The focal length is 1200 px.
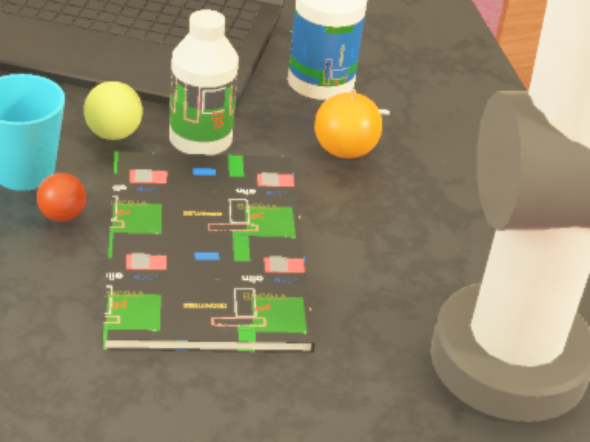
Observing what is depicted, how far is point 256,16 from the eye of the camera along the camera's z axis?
124.6cm

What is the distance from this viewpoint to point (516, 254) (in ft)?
2.653

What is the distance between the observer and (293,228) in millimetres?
991

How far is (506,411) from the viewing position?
85.9 centimetres

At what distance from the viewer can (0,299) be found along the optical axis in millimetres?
911

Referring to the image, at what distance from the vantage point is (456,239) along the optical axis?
3.342 feet

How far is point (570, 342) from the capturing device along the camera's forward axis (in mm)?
886

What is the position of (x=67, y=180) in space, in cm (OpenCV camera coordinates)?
(-18.4, -3.2, 96.6)

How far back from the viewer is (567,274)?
80.9cm

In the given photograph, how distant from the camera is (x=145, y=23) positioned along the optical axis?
3.977 feet
